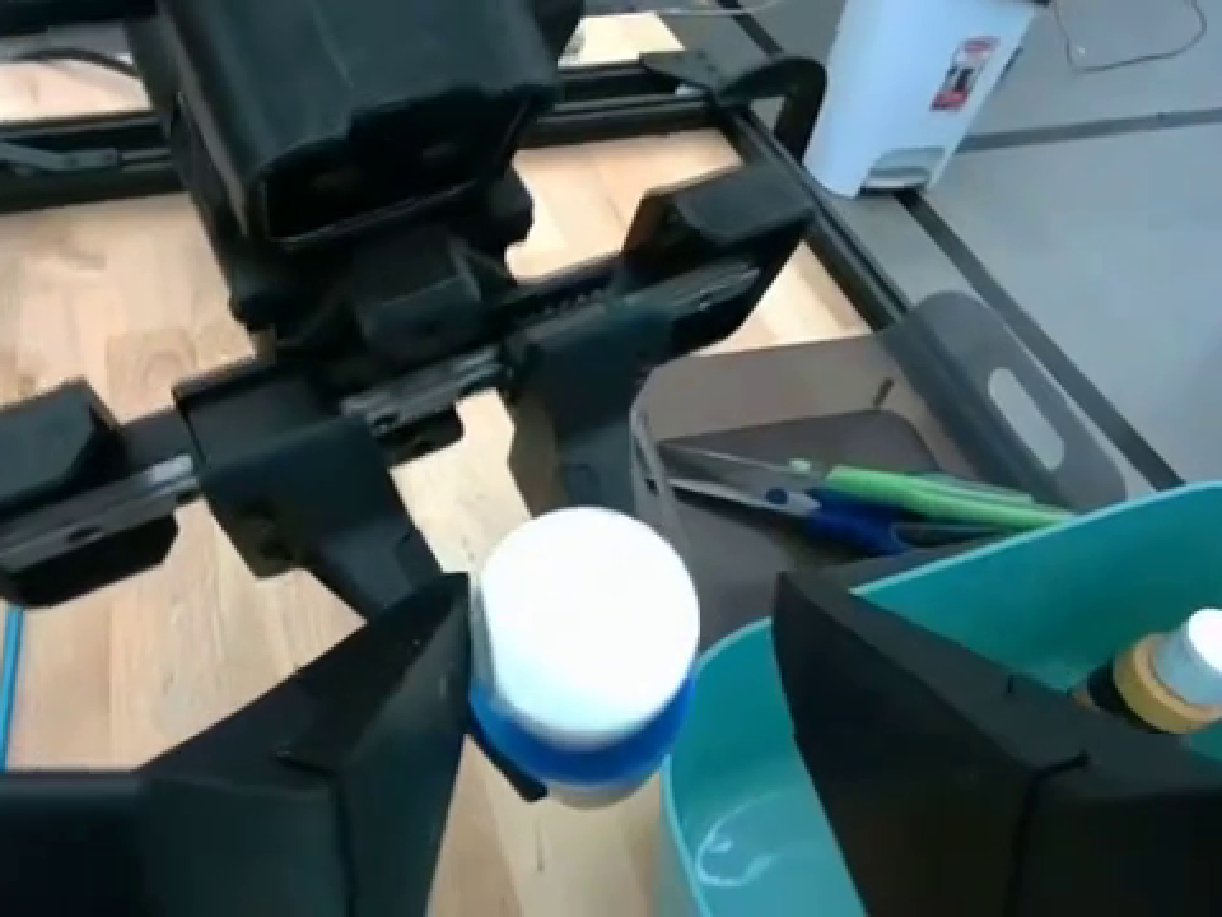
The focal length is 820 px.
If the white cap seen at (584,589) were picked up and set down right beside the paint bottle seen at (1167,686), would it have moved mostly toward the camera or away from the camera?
away from the camera
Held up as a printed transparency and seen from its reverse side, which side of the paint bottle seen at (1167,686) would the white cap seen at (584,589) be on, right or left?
right
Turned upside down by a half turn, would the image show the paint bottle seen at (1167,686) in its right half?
no
